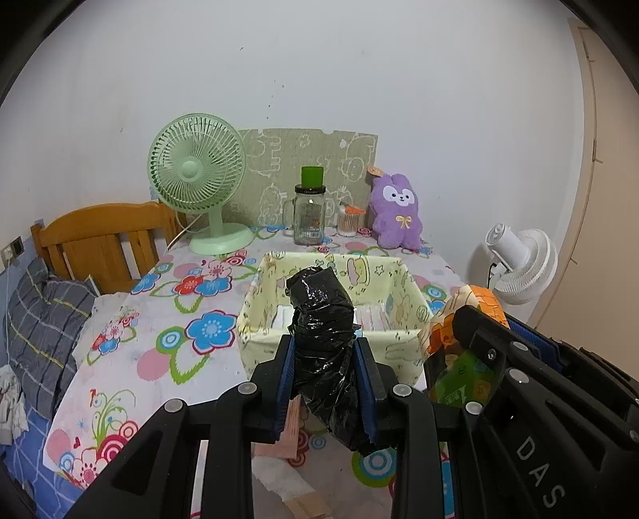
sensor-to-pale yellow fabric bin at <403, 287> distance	30.7 centimetres
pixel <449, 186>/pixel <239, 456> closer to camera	Pixel <239, 456>
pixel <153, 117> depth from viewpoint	47.0 centimetres
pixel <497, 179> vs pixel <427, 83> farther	Pixel <497, 179>
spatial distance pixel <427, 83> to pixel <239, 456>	82.0 centimetres
